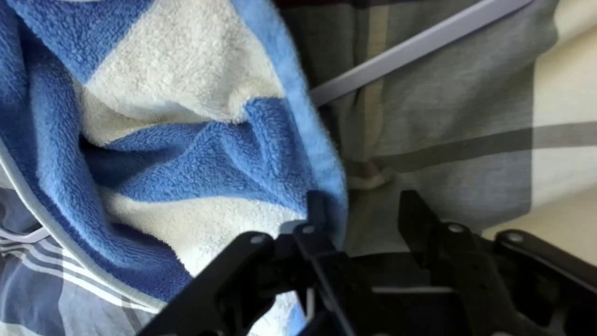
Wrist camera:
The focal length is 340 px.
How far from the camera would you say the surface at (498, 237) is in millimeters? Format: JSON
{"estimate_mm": 122}
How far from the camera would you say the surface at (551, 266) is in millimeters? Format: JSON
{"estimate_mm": 104}
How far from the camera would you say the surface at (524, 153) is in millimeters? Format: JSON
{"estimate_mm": 137}
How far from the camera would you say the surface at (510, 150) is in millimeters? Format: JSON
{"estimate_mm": 138}
